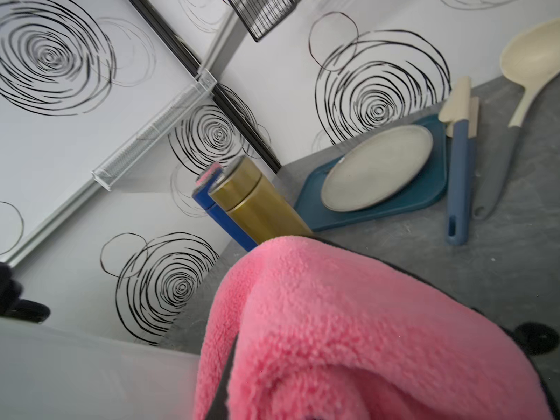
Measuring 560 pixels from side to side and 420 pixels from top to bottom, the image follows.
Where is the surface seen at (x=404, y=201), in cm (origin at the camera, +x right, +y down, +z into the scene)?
(18.0, -1.2, 36.2)

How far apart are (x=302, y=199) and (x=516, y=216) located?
1.233 ft

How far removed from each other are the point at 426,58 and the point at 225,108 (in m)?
0.609

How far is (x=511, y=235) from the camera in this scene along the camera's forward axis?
0.251m

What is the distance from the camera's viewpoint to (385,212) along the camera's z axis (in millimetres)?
370

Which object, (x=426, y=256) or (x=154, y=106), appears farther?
(x=154, y=106)

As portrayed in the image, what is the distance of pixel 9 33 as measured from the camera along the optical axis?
1.728ft

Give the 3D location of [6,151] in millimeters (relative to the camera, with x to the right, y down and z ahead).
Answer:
(-657, -131, 505)

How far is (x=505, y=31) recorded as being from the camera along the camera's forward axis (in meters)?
0.414

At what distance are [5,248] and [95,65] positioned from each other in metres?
0.501

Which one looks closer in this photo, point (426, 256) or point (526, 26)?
point (426, 256)

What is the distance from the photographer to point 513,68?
37.4cm

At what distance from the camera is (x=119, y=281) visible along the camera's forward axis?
622 mm

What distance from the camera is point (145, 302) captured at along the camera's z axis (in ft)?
2.148

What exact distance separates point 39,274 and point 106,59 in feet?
1.903

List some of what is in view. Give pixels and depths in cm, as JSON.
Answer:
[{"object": "cloth", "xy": [349, 327], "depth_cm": 6.3}]

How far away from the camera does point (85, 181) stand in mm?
590

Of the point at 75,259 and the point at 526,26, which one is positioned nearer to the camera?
the point at 526,26
